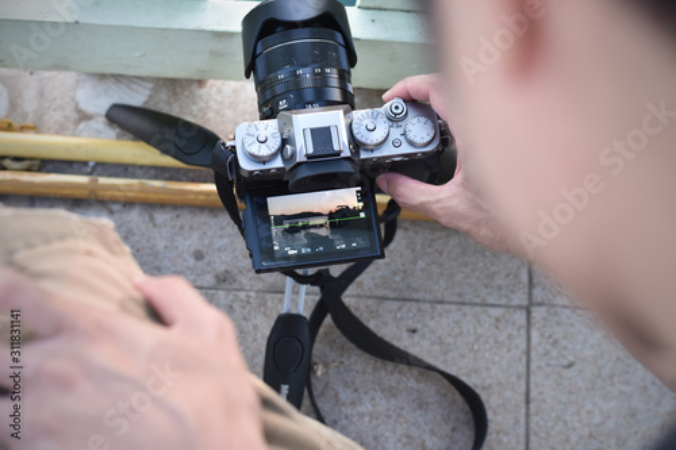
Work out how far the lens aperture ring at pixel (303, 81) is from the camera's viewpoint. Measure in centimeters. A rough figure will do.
Estimated at 62cm.
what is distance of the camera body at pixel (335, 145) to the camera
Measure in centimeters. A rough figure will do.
60cm or so.
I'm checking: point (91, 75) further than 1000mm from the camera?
No
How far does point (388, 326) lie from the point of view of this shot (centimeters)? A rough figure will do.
82cm or so.
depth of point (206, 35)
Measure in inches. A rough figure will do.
Looks like 30in.
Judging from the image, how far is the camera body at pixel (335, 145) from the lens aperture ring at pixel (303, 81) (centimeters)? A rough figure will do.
Around 6cm.
